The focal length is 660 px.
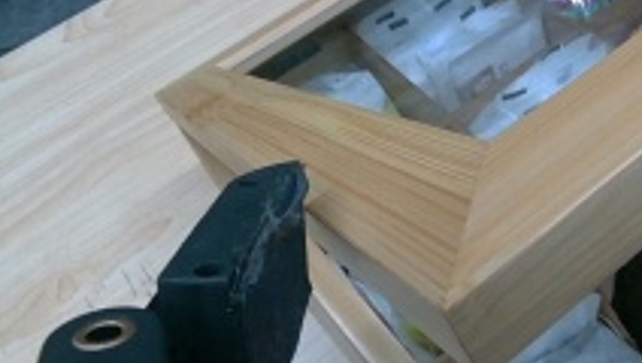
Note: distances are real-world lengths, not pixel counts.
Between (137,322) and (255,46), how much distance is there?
0.695 ft

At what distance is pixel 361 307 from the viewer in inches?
8.07

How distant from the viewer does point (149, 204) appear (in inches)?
13.72

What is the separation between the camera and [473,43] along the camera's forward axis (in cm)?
27.6

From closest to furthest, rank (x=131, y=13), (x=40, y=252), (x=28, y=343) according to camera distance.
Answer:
(x=28, y=343), (x=40, y=252), (x=131, y=13)

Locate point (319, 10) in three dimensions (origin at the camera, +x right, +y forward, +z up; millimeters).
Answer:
(1, 282, 71)

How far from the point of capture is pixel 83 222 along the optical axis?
1.153 ft

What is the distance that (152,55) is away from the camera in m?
0.416

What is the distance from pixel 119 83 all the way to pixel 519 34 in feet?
0.792

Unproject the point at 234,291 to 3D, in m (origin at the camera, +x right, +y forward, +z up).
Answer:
(-0.010, 0.079, -0.013)

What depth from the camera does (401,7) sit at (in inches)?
11.43

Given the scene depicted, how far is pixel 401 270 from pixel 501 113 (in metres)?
0.160

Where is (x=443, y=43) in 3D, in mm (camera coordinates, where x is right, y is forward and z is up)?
(53, 281, 59)

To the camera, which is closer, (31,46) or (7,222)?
(7,222)

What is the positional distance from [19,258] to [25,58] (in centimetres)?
15.0

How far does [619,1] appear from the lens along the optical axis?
0.863ft

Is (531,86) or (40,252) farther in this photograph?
(40,252)

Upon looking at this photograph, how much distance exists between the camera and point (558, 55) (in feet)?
0.809

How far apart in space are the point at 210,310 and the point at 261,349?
0.034ft

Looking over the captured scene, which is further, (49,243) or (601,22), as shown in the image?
(49,243)

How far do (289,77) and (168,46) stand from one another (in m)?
0.164

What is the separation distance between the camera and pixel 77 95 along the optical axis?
1.344 feet

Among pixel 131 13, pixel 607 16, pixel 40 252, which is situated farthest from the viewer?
pixel 131 13
